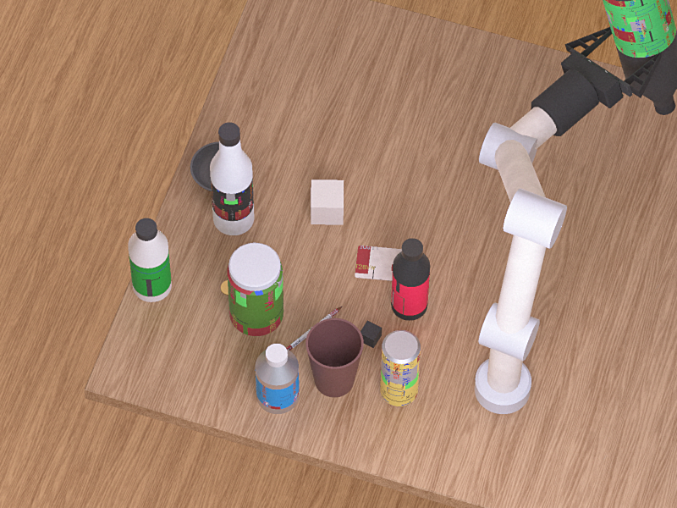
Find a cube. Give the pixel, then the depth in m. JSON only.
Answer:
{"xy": [371, 334], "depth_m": 3.975}

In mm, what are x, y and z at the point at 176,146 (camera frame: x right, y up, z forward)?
(-294, 196, 5101)

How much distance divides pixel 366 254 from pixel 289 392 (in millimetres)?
282

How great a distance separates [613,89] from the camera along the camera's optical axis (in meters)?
3.90

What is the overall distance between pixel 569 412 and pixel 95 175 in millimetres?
1410

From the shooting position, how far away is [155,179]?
5.06m

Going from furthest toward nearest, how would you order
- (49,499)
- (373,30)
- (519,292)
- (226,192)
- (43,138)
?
1. (43,138)
2. (49,499)
3. (373,30)
4. (226,192)
5. (519,292)

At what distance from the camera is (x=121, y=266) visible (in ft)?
16.31

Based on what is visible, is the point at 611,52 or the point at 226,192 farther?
the point at 611,52

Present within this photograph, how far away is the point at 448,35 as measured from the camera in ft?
14.00

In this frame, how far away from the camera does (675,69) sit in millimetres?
3973

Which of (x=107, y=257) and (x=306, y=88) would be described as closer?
(x=306, y=88)

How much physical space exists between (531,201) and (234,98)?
2.367ft

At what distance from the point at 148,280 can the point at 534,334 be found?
564mm

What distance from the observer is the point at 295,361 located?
387.7 centimetres

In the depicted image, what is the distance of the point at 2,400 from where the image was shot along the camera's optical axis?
483.4 cm

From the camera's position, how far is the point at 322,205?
4.06 m

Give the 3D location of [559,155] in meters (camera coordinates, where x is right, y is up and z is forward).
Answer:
(0.328, 0.146, 4.158)
